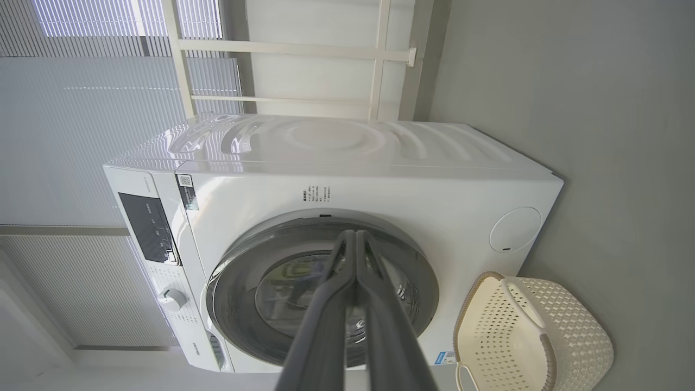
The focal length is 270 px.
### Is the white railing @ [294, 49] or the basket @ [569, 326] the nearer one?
the basket

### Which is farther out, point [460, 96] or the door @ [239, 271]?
point [460, 96]

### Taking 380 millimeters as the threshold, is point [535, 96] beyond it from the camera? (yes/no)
yes

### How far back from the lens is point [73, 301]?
about 1624 millimeters

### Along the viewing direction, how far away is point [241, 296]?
about 514 millimeters

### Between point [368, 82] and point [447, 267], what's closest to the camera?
point [447, 267]

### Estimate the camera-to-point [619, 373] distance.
about 365 millimeters

